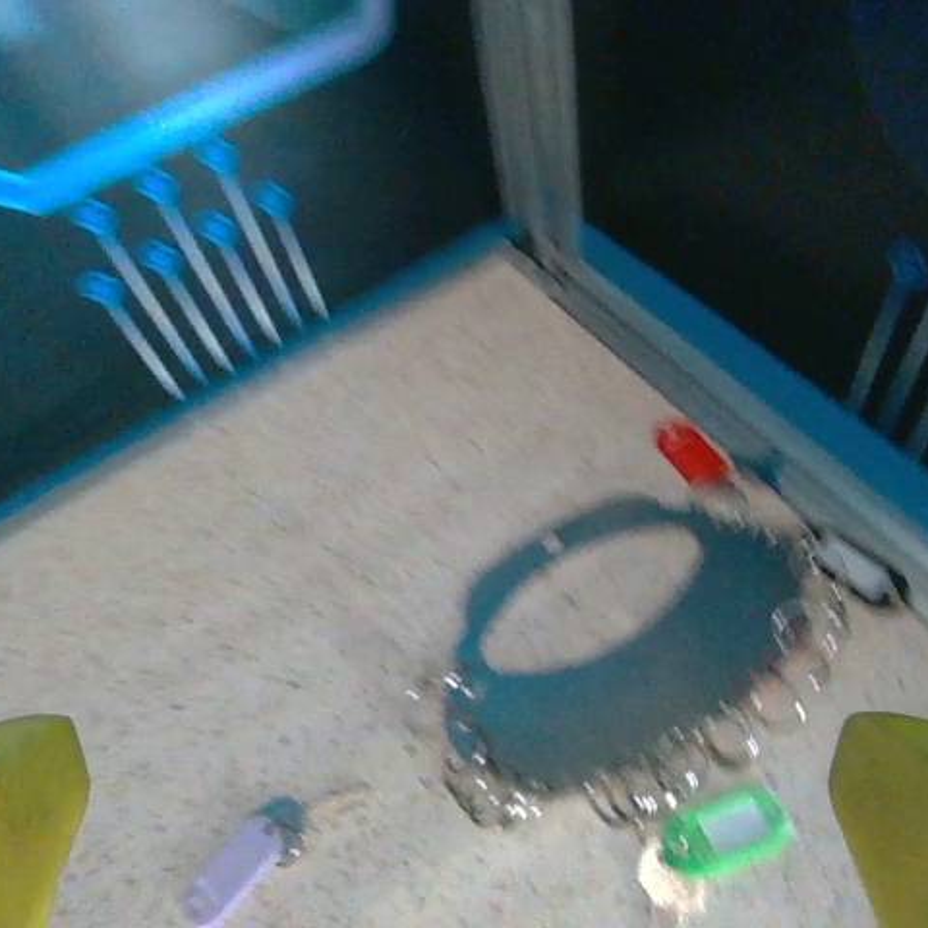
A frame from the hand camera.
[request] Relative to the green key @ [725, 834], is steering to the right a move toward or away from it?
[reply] Toward
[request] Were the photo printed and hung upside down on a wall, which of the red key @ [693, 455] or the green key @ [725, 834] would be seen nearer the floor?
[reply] The red key
